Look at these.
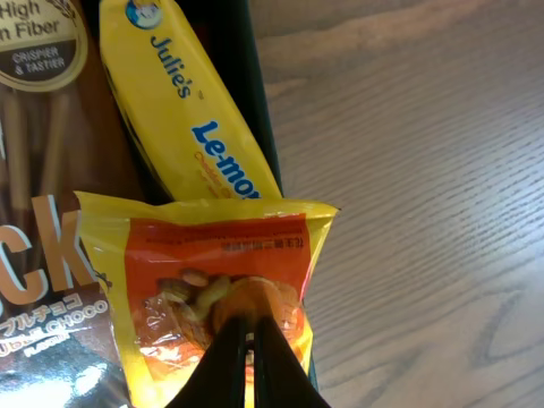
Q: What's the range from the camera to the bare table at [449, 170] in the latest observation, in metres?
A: Approx. 0.221 m
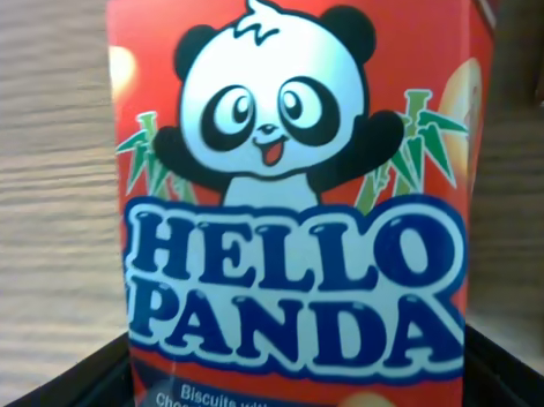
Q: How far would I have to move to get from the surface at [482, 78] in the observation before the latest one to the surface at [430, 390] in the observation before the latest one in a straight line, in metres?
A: Approx. 0.199 m
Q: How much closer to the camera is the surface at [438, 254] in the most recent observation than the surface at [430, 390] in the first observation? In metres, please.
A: 0.192 m
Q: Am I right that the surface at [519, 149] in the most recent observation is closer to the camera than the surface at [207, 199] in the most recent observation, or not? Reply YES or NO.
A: NO
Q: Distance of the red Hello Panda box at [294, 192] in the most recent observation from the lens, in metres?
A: Approx. 0.063 m
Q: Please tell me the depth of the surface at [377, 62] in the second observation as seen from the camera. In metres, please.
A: Approx. 0.059 m
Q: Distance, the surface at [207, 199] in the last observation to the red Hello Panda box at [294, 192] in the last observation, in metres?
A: Approx. 0.015 m
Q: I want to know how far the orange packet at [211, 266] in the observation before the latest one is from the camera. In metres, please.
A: Approx. 0.088 m
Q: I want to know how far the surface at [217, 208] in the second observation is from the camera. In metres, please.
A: Approx. 0.065 m
